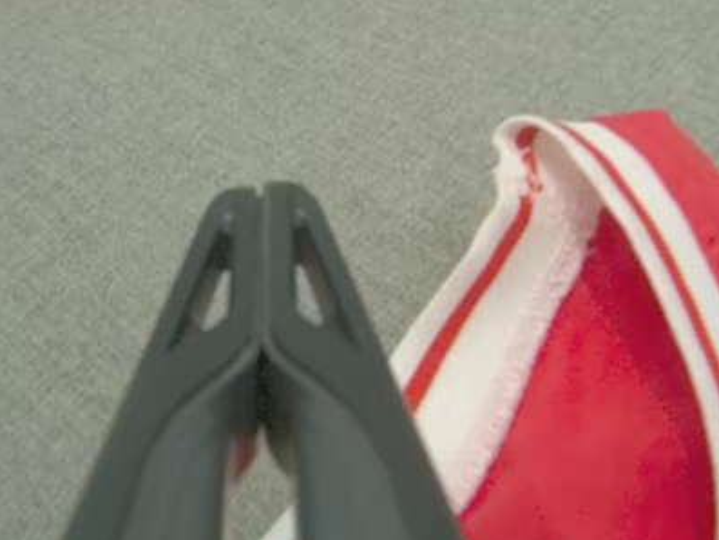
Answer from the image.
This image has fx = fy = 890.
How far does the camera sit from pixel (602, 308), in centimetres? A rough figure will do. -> 17 centimetres
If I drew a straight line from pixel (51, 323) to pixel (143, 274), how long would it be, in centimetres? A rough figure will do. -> 3 centimetres
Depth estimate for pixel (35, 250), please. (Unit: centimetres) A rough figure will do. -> 24 centimetres
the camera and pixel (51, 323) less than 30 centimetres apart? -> yes
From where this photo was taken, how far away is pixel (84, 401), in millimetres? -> 207 millimetres
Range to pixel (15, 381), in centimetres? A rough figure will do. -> 21 centimetres
